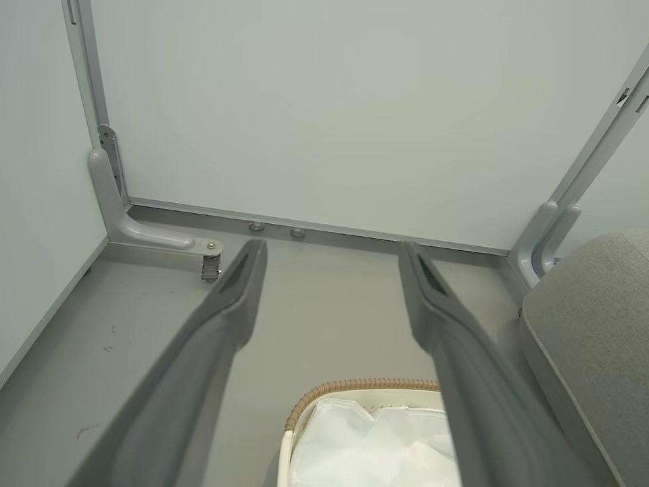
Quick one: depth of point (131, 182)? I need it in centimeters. Around 76.1 centimeters
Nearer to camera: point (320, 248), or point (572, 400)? Point (572, 400)
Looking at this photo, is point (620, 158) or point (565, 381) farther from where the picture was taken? Point (620, 158)
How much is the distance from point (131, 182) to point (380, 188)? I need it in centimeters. Around 58.3 centimeters
